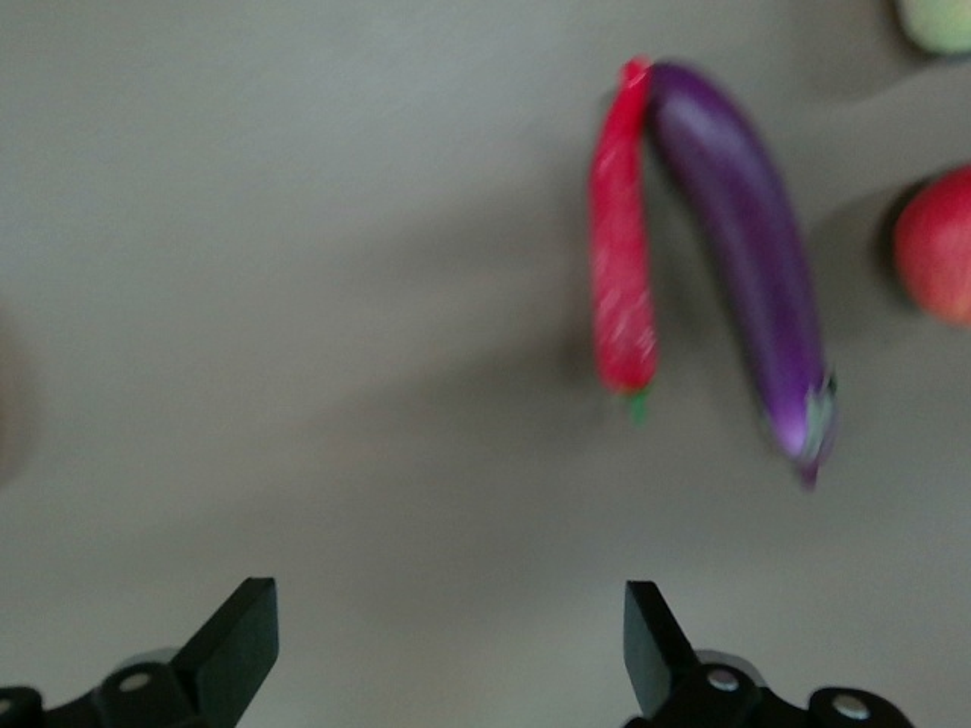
**The long purple eggplant's position minus the fingertip position, in camera axes x right, y down, z forward, units of centimetres: what is it?**
(10.7, -15.7, 8.8)

**From the gripper's fingertips, what is the position of the red chili, in centimetres? Axes: x right, y down, z forward.**
(7.9, -7.7, 13.3)

